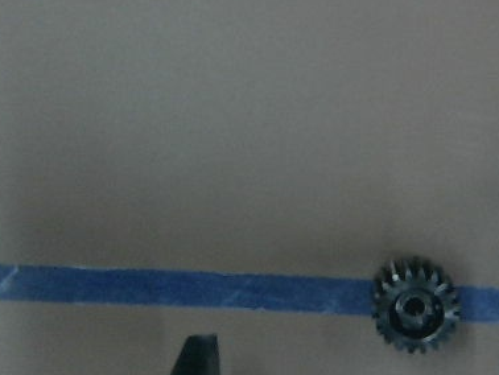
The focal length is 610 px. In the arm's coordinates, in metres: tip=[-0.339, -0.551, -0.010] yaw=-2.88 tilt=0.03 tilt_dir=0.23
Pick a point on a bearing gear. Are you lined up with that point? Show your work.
Bearing gear: pixel (413, 304)
Where the gripper would land: (368, 348)
Gap right in the picture: about 0.012 m
Gap up in the picture: about 0.013 m
Picture right, in the arm's axes = (cos(yaw), sin(yaw)) = (cos(-2.88), sin(-2.88)) = (-0.966, -0.259)
Picture up, in the arm's axes = (-sin(yaw), cos(yaw)) = (0.259, -0.966)
Move = gap right * picture right + gap up * picture up = 0.012 * (-0.966, -0.259) + 0.013 * (0.259, -0.966) = (-0.008, -0.016) m
New position = tip + move = (-0.339, -0.551) + (-0.008, -0.016) = (-0.347, -0.567) m
Distance to move = sqrt((-0.008)^2 + (-0.016)^2) = 0.018 m
Lined up (within 0.02 m)? 0.018 < 0.02, so yes
